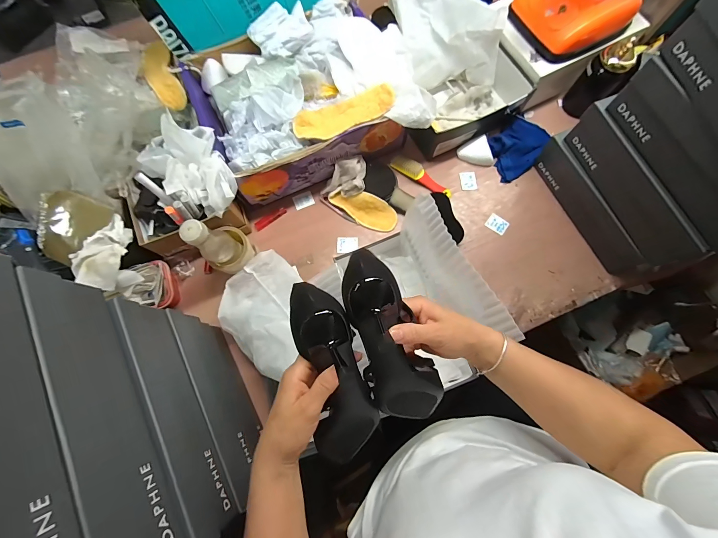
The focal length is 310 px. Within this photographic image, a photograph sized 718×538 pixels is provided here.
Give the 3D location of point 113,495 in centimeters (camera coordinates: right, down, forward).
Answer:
(-20.9, 19.3, 26.3)

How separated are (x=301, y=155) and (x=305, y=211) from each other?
0.496ft

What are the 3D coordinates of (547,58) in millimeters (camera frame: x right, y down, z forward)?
(394, -441, 642)

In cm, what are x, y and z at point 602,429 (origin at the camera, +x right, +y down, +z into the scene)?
(25.4, 16.8, 32.2)

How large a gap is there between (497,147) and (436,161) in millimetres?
136

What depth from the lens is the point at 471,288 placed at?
454 mm

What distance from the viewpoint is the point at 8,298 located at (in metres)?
0.265

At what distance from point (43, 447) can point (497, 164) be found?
0.833m

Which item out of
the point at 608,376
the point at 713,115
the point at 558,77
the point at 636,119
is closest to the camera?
the point at 713,115

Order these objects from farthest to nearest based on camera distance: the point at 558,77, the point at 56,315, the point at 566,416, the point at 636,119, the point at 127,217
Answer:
the point at 558,77 → the point at 127,217 → the point at 636,119 → the point at 566,416 → the point at 56,315

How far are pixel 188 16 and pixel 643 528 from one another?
3.020 feet

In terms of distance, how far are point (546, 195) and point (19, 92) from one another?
955mm

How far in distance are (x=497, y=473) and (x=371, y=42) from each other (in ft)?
2.334

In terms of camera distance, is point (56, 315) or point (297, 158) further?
point (297, 158)

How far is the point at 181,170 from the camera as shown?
0.566 meters

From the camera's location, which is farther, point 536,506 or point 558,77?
point 558,77

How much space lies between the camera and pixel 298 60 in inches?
24.37

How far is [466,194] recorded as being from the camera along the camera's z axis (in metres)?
0.708

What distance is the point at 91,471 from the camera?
25.6 cm

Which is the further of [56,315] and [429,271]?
[429,271]

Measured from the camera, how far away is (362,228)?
0.694 m

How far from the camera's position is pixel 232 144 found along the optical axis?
615 millimetres

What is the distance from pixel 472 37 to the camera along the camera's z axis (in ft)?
2.124
